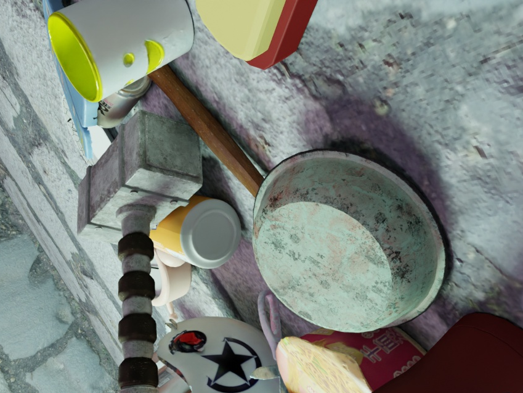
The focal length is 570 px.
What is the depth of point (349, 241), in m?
0.410
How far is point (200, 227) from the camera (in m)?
0.648
